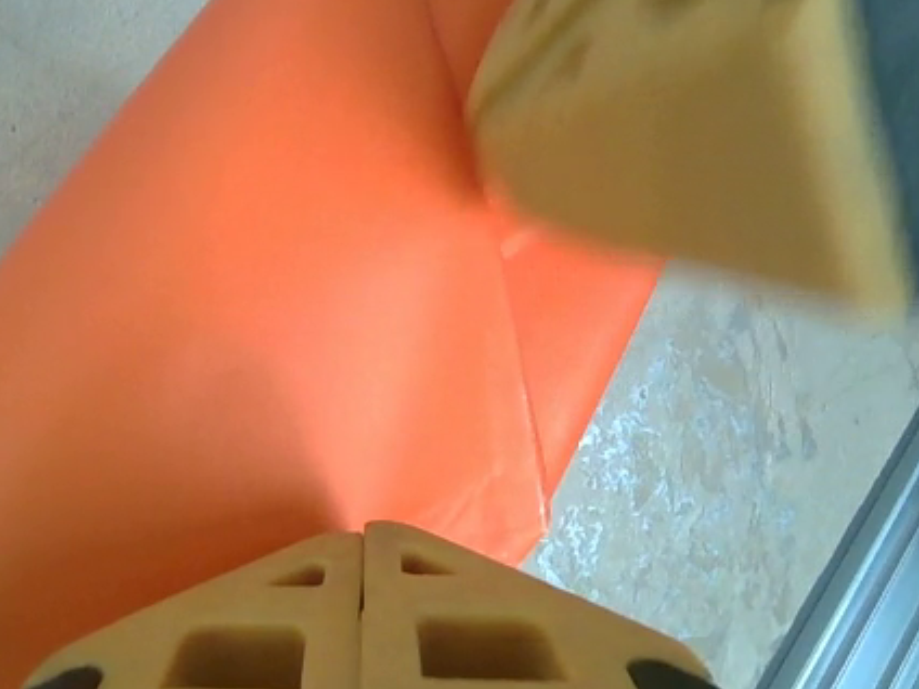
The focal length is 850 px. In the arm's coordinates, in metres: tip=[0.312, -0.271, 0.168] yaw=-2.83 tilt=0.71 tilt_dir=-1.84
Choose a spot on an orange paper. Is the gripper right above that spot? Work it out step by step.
Orange paper: at (272, 330)
Spot straight below the gripper: (124, 439)
Offset right in the image ≈ -0.011 m, after correcting for the viewing angle (in raw pixels, the point is right of the landing spot)
Offset up in the image ≈ 0.026 m
Image right, in the arm's axes = (cos(yaw), sin(yaw)) = (cos(-2.83), sin(-2.83)) = (-0.952, -0.307)
Image up, in the arm's axes = (-sin(yaw), cos(yaw)) = (0.307, -0.952)
Move = offset right * image right + offset up * image up = -0.011 * (-0.952, -0.307) + 0.026 * (0.307, -0.952) = (0.018, -0.021) m
Goal = tip + move = (0.312, -0.271) + (0.018, -0.021) = (0.330, -0.292) m
Distance to move = sqrt(0.018^2 + (-0.021)^2) = 0.028 m
Lined up (within 0.02 m)? 0.028 >= 0.02, so no
